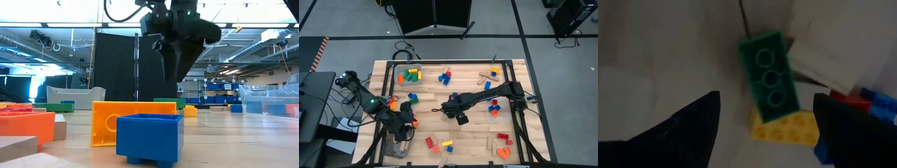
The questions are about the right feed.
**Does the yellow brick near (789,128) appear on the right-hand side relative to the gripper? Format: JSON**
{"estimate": true}

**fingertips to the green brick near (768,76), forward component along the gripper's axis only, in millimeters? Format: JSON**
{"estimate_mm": 39}

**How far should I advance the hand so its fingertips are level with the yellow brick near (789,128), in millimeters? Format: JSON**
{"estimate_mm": 52}

